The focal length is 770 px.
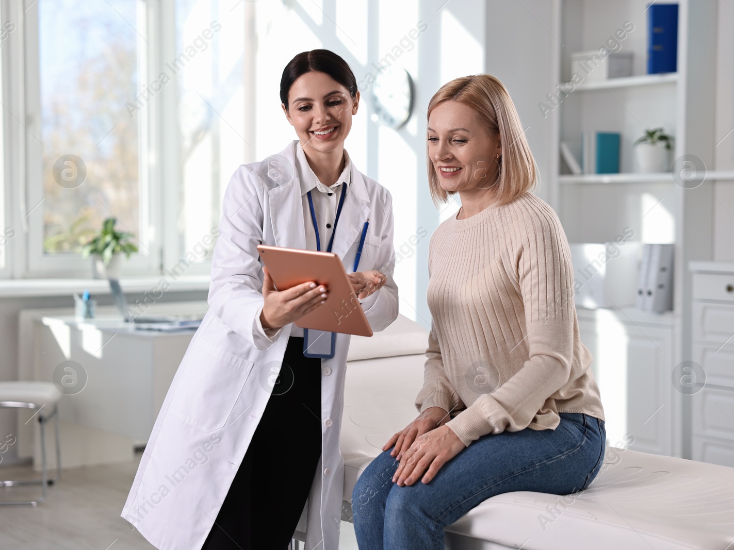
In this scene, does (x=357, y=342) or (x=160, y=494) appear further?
(x=357, y=342)

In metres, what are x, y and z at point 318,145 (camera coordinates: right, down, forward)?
(-0.10, -0.27, 1.60)

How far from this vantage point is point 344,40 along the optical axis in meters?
4.16

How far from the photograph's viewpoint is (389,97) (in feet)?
12.9

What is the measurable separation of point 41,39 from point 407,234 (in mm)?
2077

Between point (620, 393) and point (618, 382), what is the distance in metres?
0.05

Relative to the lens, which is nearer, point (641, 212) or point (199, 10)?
point (641, 212)

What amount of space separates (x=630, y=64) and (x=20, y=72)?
295 cm

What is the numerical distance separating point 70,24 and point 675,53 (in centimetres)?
295

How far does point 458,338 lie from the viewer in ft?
5.01

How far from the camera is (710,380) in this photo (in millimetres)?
3060

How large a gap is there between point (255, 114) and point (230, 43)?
0.44 meters

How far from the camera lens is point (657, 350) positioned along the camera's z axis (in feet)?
10.6

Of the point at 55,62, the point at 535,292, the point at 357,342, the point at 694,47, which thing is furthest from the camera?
the point at 55,62

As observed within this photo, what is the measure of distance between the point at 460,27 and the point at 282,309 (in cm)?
257

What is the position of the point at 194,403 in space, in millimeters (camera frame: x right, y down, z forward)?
(-340, 254, 1524)

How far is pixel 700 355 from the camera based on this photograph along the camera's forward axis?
3.09 meters

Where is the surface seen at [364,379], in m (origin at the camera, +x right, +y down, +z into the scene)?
(-0.01, 0.29, 2.14)

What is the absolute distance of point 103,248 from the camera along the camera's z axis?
12.7 feet

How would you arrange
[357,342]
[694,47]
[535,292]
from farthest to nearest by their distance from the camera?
[694,47], [357,342], [535,292]

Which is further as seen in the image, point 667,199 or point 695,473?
point 667,199

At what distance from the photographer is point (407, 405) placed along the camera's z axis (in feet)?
6.76

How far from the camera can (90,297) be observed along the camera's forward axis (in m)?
3.57
